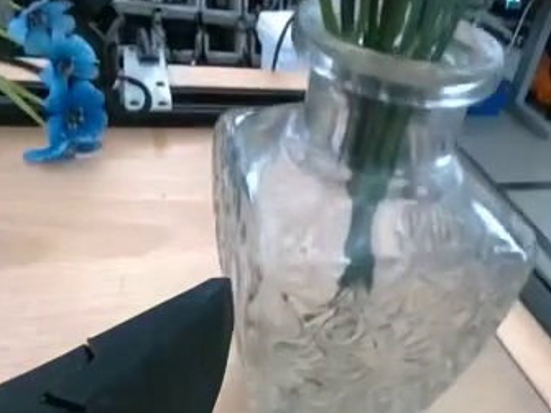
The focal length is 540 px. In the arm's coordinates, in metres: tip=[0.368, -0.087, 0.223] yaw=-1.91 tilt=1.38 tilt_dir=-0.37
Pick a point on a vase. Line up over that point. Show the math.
Vase: at (357, 346)
Going straight down, the gripper lands at: (405, 298)
Error right in the image ≈ -0.005 m
Error up in the image ≈ 0.007 m (measured parallel to the ground, though from here the point appears below the landing spot)
Image right, in the arm's axes = (cos(yaw), sin(yaw)) = (cos(-1.91), sin(-1.91)) = (-0.333, -0.943)
Image up, in the arm's axes = (-sin(yaw), cos(yaw)) = (0.943, -0.333)
Move = error right · image right + error up · image up = -0.005 · (-0.333, -0.943) + 0.007 · (0.943, -0.333) = (0.008, 0.002) m
New position = tip + move = (0.368, -0.087) + (0.008, 0.002) = (0.376, -0.085) m
Distance to move = √(0.008² + 0.002²) = 0.008 m
Lined up before moving (within 0.02 m)? 0.008 < 0.02, so yes
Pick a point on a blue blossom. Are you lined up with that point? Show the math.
Blue blossom: at (43, 23)
Going straight down, the gripper lands at: (405, 298)
Error right in the image ≈ -0.160 m
Error up in the image ≈ 0.180 m
Image right, in the arm's axes = (cos(yaw), sin(yaw)) = (cos(-1.91), sin(-1.91)) = (-0.333, -0.943)
Image up, in the arm's axes = (-sin(yaw), cos(yaw)) = (0.943, -0.333)
Move = error right · image right + error up · image up = -0.160 · (-0.333, -0.943) + 0.180 · (0.943, -0.333) = (0.223, 0.091) m
New position = tip + move = (0.368, -0.087) + (0.223, 0.091) = (0.591, 0.004) m
Distance to move = √(0.223² + 0.091²) = 0.241 m
Lined up (within 0.02 m)? 0.241 ≥ 0.02, so no
